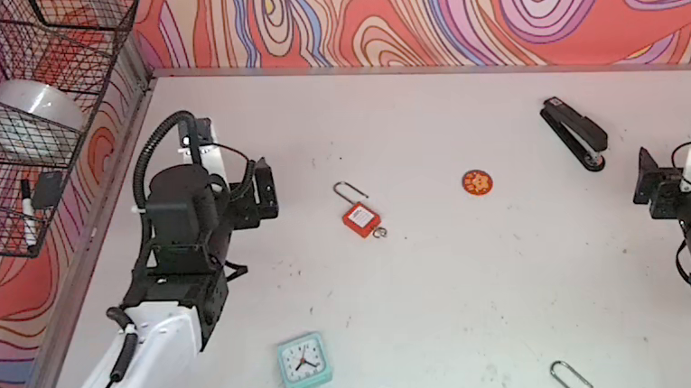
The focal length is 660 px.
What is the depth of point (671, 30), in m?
1.234
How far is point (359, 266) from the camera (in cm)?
98.8
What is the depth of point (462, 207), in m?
1.048
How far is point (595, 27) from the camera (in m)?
1.223
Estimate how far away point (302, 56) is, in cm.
125.4
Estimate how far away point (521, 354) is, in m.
0.897
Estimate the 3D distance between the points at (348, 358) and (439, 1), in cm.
61.8
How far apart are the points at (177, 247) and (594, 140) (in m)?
0.671
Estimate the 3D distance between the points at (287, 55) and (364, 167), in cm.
29.8
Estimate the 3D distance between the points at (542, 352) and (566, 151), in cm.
36.0
